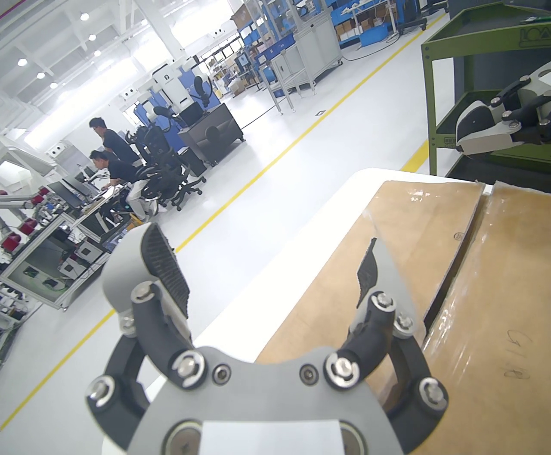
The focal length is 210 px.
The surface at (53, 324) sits 2.5 meters from the camera.
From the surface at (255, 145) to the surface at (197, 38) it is 4.6 meters.
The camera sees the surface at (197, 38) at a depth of 5.2 meters.
